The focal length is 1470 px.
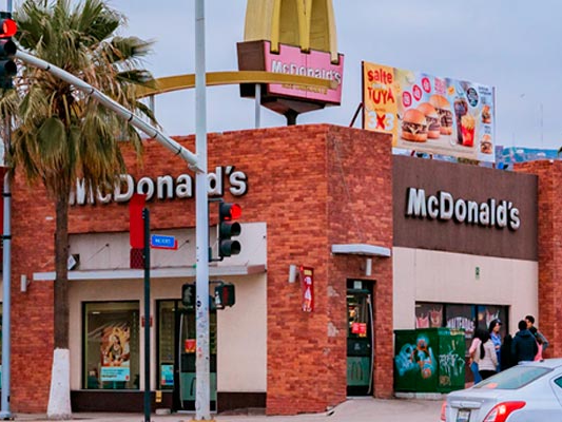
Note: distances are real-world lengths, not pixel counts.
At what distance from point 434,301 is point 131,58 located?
28.3ft

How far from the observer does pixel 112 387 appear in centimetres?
3213

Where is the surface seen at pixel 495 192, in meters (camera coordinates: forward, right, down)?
(34.50, 4.98, -0.43)

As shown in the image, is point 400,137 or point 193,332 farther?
point 400,137

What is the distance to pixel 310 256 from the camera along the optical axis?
96.5ft

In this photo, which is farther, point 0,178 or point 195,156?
point 0,178

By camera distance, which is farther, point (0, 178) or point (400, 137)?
point (400, 137)

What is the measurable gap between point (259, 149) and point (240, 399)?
5.14 m

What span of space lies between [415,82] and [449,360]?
10768mm

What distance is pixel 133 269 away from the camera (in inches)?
1213

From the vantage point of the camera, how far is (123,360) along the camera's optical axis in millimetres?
32018

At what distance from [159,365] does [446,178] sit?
7.66 meters

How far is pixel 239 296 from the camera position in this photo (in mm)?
30123

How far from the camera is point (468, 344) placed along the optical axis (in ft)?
111

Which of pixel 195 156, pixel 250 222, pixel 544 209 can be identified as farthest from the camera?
pixel 544 209

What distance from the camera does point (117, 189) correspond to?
31.9 metres

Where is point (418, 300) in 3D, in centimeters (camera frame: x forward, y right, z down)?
(3216, 298, 194)

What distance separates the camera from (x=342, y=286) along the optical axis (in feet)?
97.3

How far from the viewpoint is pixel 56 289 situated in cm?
2983

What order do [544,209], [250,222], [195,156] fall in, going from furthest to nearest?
1. [544,209]
2. [250,222]
3. [195,156]

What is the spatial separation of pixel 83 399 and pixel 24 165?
5991 mm

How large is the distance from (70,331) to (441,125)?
40.2 feet

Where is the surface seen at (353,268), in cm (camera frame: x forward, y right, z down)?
(3009, 148, 117)
